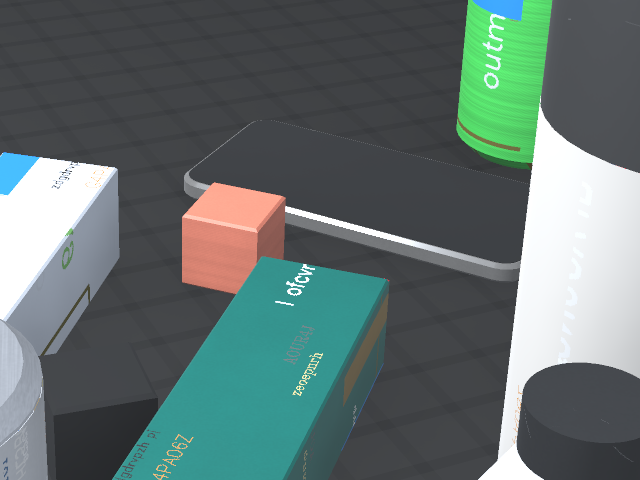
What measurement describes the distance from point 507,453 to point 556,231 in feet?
0.190

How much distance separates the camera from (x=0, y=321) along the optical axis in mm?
377

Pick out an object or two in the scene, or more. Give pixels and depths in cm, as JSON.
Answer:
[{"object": "phone", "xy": [377, 197], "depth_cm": 65.9}]

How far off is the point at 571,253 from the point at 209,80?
40.7cm

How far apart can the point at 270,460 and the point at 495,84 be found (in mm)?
274

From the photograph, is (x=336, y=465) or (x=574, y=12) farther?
(x=336, y=465)

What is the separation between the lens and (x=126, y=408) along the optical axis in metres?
0.490

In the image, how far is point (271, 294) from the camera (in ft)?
1.765

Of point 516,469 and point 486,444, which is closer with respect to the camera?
point 516,469

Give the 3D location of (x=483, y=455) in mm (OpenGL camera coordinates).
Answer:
(52, -69, -525)

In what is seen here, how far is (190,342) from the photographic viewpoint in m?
0.575

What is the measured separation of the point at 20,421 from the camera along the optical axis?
1.149ft

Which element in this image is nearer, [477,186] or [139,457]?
[139,457]

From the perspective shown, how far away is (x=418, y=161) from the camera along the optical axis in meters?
0.689

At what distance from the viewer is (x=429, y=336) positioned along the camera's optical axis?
585 millimetres

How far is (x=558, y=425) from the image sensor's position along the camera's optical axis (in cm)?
34.3

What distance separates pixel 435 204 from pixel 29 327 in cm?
19.1

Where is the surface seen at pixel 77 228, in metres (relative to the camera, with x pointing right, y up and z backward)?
(-0.084, 0.004, -0.568)
